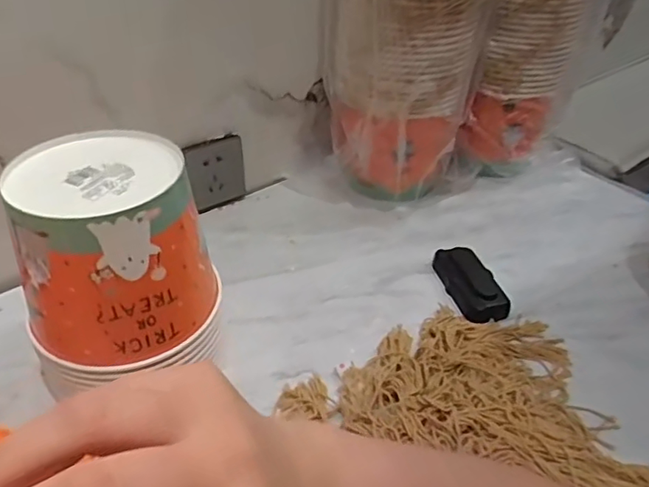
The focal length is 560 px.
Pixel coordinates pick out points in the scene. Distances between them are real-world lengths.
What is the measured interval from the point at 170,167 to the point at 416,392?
11.12 inches

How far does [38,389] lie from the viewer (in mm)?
511

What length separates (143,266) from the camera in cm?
40.9

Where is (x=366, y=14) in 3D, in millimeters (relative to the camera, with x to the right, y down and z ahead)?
(44, -242, 596)

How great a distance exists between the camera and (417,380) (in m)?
0.507

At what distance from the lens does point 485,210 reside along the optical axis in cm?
71.8

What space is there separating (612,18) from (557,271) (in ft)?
3.506

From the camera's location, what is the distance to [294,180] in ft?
2.614

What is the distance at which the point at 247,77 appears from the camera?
693 millimetres

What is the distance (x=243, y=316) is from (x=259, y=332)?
2.8 cm

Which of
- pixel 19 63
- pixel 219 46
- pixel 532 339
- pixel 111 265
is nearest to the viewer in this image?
pixel 111 265

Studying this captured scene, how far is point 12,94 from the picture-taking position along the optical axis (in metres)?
0.524

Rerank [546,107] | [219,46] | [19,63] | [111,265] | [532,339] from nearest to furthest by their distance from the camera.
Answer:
[111,265] < [19,63] < [532,339] < [219,46] < [546,107]

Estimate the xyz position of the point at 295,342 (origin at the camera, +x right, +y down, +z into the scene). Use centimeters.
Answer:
(-2.9, 10.0, 56.7)

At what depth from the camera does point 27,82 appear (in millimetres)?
527

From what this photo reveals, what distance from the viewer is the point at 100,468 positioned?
0.476 ft

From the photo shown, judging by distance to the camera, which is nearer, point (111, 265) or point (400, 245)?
point (111, 265)

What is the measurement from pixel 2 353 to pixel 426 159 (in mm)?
519

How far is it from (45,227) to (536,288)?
517 millimetres

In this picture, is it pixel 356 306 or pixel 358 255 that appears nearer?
pixel 356 306

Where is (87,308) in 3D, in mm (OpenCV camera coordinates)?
(-174, 47, 413)

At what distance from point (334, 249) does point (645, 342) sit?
34.4 cm

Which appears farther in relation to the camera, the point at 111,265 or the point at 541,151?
the point at 541,151
